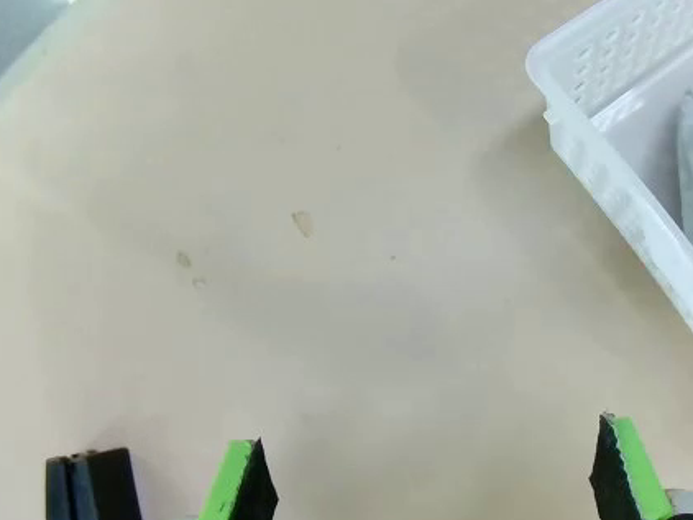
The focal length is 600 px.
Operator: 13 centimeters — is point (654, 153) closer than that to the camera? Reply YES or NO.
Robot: NO.
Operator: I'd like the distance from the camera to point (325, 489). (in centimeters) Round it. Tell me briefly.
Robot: The distance between the lens and point (325, 489) is 24 centimeters.
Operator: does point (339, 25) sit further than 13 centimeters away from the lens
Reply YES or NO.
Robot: YES.
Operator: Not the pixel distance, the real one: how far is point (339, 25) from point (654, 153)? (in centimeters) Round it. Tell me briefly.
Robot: A straight line from point (339, 25) to point (654, 153) would be 16 centimeters long.
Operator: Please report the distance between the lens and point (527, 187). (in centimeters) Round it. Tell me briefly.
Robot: From the lens, point (527, 187) is about 24 centimeters away.
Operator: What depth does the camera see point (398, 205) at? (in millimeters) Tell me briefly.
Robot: The camera is separated from point (398, 205) by 250 millimeters.
